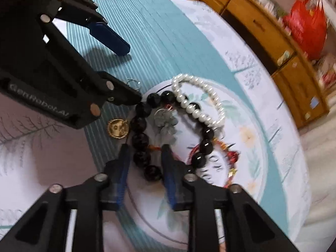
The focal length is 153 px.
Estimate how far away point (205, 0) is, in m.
0.78
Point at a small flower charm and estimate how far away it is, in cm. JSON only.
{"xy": [166, 120], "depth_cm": 14.7}
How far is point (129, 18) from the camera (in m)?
0.22
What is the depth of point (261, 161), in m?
0.16
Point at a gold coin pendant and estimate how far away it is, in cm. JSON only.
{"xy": [118, 128], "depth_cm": 13.7}
